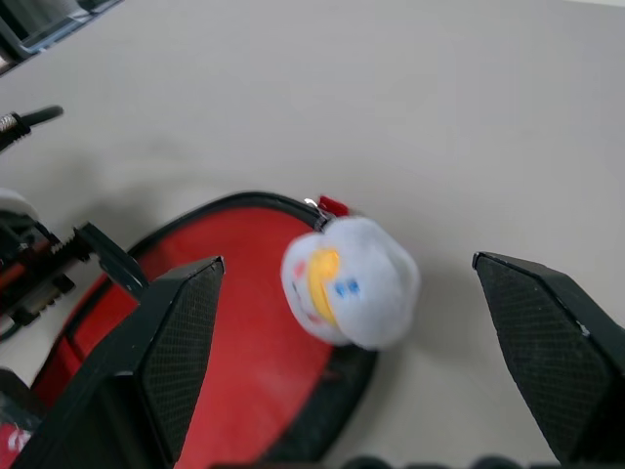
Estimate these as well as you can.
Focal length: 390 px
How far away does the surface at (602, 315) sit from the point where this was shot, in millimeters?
68
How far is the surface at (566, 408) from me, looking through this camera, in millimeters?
67
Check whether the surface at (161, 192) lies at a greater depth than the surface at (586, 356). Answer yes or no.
yes
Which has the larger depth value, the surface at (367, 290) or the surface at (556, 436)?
surface at (367, 290)
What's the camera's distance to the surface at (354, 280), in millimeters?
153
